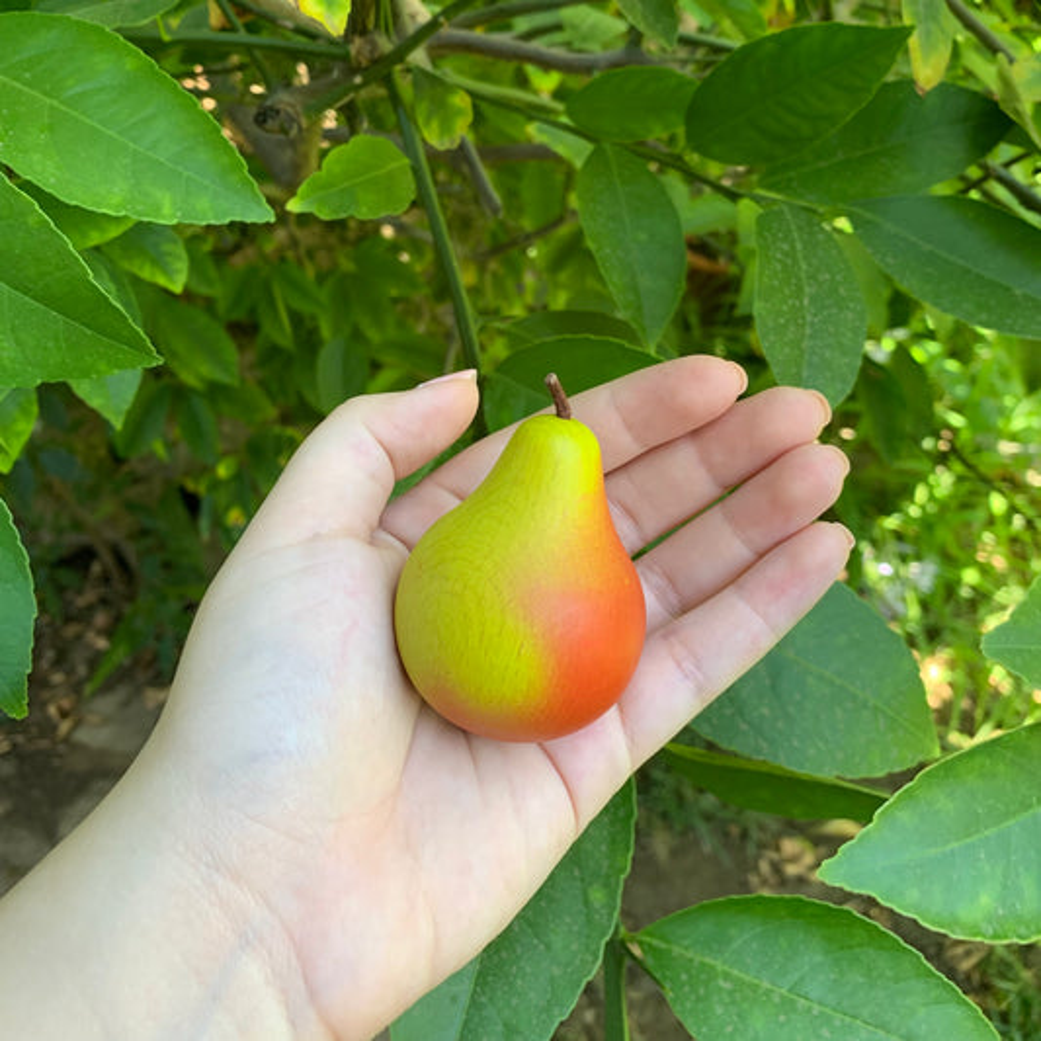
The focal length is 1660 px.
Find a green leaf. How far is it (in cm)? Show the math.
Location: (801, 975)
Edges: (633, 940), (997, 1034)
Size in pixels = √((997 - 633)² + (1034 - 940)²) = 376 px
Physical size ≈ 9.3 cm
Depth = focal length · physical size / size in pixels = 1660 · 9.3 / 376 = 41.1 cm
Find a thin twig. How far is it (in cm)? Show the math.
Location: (438, 227)
Edges: (391, 75), (477, 368)
Size in pixels = √((477 - 391)² + (368 - 75)²) = 305 px
Physical size ≈ 8.6 cm
Depth = focal length · physical size / size in pixels = 1660 · 8.6 / 305 = 46.8 cm
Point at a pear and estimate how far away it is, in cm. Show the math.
Location: (524, 594)
Edges: (497, 735), (559, 383)
Size in pixels = √((559 - 497)² + (735 - 383)²) = 357 px
Physical size ≈ 8.9 cm
Depth = focal length · physical size / size in pixels = 1660 · 8.9 / 357 = 41.4 cm
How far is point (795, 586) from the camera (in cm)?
45.8
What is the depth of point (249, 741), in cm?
41.1
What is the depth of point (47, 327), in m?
0.349
